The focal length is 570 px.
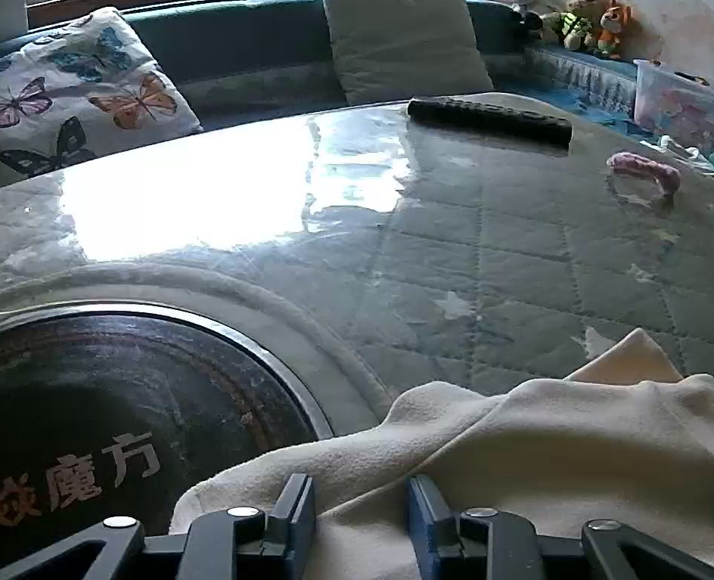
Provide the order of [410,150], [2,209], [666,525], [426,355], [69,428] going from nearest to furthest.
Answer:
[666,525]
[69,428]
[426,355]
[2,209]
[410,150]

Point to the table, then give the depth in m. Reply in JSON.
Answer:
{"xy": [507, 245], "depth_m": 0.328}

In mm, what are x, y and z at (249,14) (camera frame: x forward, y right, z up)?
(1657, -343, 905)

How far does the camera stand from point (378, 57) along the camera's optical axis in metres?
1.816

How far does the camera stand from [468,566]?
10.0 cm

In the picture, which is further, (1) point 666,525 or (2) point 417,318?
(2) point 417,318

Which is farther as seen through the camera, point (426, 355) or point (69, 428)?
point (426, 355)

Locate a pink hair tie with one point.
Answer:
(644, 173)

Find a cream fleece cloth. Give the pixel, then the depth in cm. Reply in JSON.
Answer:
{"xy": [546, 450], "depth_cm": 16.2}

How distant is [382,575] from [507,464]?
54 mm

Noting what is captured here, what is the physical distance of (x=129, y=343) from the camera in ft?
0.797

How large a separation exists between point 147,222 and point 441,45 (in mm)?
1798

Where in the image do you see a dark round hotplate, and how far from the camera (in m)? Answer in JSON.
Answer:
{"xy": [16, 427], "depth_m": 0.198}

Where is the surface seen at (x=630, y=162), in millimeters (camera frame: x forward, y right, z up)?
(446, 239, 118)

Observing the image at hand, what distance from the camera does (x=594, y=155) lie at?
0.500 m

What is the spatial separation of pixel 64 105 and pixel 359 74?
97.8cm

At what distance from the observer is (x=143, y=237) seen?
0.325 meters

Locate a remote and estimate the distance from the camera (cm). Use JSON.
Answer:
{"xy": [488, 120], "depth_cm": 53.1}

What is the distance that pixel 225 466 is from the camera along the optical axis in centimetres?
18.9

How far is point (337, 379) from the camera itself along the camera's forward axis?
8.83 inches

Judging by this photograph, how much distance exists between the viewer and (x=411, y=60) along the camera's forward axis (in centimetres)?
184.5

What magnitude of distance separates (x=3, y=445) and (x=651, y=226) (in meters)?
0.417
